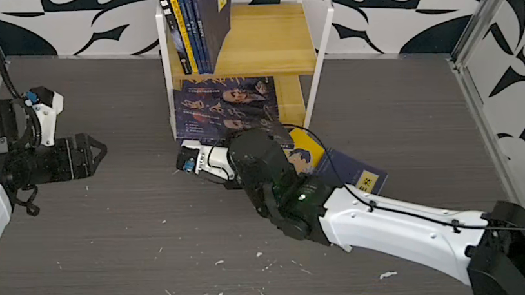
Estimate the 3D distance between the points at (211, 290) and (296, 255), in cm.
17.2
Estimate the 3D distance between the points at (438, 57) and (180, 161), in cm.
86.2
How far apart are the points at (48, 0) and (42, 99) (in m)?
0.491
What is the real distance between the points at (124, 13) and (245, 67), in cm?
39.4
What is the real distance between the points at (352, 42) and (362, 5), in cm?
10.7
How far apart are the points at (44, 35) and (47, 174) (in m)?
0.610
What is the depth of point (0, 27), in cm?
120.0
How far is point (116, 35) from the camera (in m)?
1.234
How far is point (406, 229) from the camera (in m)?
0.526
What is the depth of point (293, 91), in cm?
112.7
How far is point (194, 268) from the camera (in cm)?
90.0
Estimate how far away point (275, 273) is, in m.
0.895
